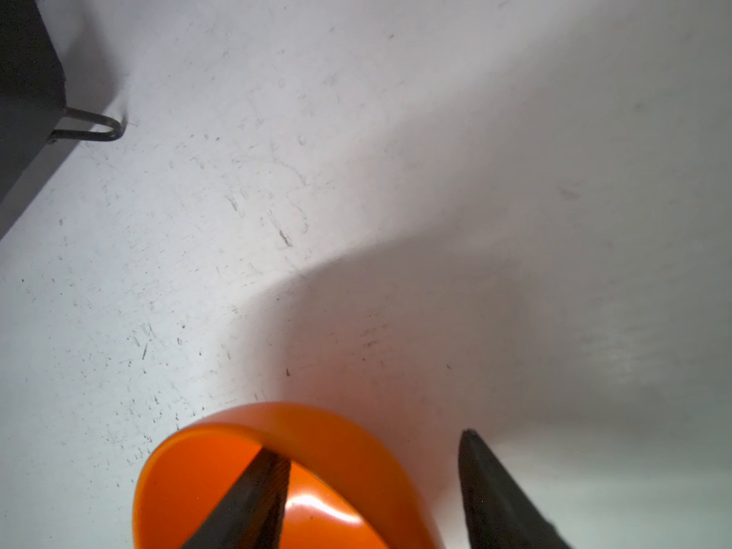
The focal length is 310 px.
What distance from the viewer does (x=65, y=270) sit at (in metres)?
0.203

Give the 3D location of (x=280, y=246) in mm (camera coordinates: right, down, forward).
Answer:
(-37, -11, 135)

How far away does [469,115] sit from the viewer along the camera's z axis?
0.098 m

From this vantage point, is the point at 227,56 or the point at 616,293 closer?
the point at 616,293

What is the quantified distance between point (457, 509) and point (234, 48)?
19.7cm

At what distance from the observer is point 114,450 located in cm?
21.7

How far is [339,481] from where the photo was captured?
7.2 centimetres

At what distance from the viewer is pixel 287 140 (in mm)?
125

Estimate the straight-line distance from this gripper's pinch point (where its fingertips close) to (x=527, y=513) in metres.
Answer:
0.045

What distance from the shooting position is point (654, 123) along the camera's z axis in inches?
3.18

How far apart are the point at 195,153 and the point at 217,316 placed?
0.074 meters

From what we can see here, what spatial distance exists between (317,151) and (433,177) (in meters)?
0.047

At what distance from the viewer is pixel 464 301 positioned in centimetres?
10.8

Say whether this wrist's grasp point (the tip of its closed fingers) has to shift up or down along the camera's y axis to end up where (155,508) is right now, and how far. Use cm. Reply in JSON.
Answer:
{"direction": "down", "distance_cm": 2.6}

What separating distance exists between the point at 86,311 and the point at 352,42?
220 millimetres

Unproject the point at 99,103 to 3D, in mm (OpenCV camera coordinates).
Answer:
(-139, -84, 165)

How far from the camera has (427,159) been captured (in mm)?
105

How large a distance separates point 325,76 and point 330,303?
3.23 inches

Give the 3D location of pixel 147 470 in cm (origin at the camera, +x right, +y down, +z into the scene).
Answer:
(-6.9, 5.8, 10.0)

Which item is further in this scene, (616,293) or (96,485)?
(96,485)

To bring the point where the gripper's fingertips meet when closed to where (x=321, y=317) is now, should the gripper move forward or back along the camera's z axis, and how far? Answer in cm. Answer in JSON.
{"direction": "forward", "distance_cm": 3.8}

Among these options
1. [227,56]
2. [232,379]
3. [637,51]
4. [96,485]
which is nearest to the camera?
[637,51]

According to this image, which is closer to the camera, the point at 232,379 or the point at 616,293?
the point at 616,293

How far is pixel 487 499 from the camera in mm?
72

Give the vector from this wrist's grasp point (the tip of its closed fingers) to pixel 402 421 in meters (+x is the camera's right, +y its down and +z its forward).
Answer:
(0.013, 0.006, 0.031)

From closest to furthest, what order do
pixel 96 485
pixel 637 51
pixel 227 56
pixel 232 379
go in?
pixel 637 51, pixel 227 56, pixel 232 379, pixel 96 485

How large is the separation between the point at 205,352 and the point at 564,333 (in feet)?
0.538
